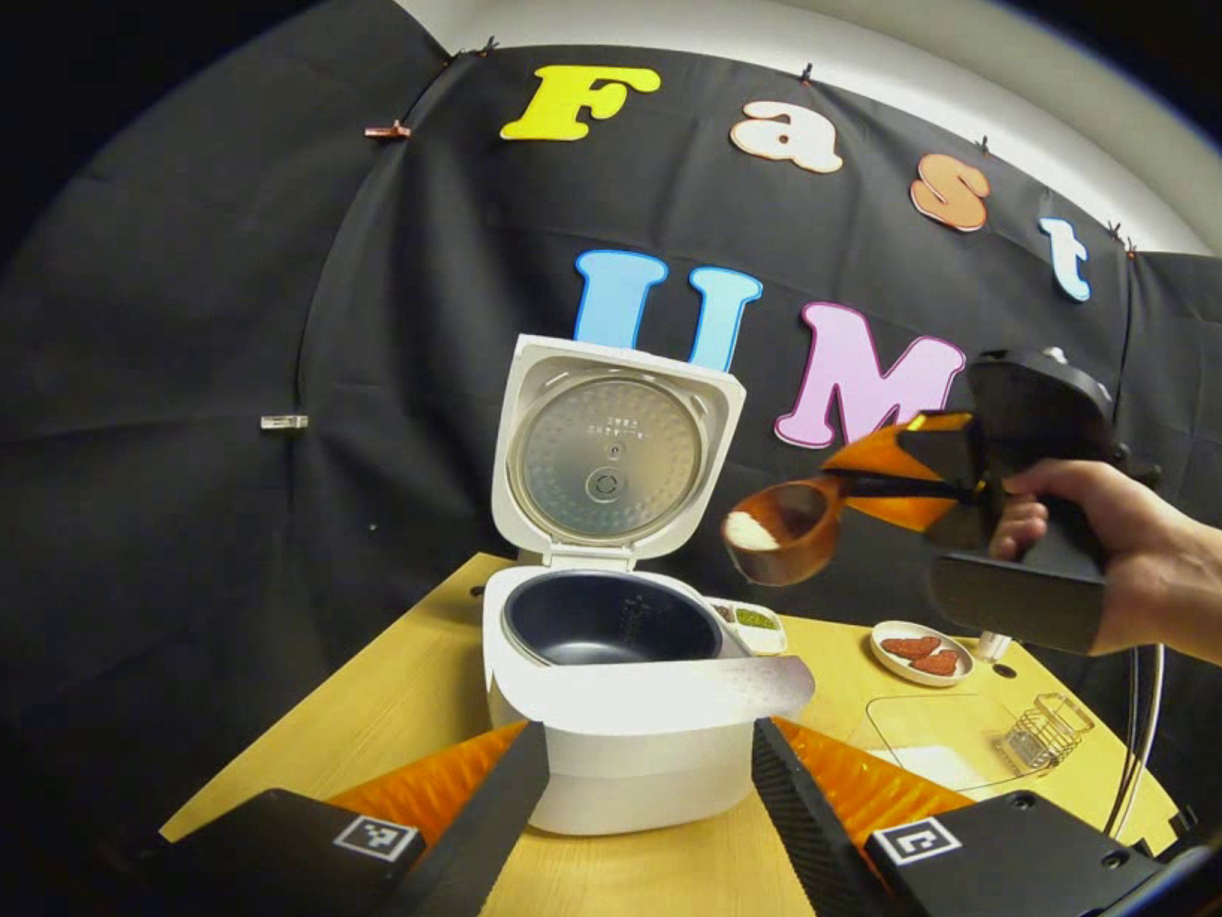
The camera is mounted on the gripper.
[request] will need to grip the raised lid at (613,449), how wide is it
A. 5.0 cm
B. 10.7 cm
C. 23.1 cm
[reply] C
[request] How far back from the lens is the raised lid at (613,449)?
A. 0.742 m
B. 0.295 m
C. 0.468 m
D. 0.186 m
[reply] C
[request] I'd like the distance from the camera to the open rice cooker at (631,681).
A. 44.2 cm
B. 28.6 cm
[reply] B
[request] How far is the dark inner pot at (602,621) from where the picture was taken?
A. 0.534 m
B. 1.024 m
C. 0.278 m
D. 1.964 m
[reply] A
